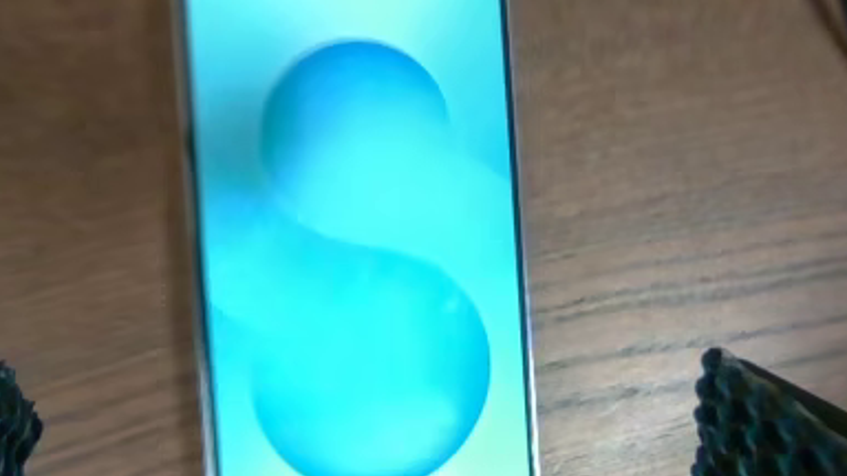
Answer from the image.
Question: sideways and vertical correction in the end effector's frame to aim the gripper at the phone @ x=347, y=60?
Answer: 0.2 in left and 0.9 in up

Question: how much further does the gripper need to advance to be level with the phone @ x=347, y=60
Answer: 2.8 in

